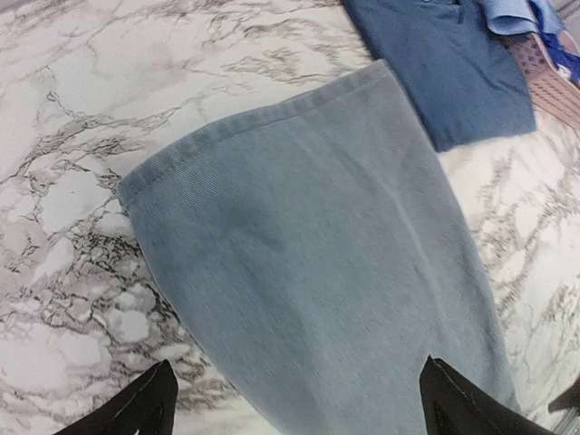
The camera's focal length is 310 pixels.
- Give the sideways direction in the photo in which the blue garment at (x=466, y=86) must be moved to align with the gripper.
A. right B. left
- B.
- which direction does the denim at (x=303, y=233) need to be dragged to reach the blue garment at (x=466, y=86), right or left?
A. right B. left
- A.
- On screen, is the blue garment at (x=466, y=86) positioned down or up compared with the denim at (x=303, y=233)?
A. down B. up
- B.
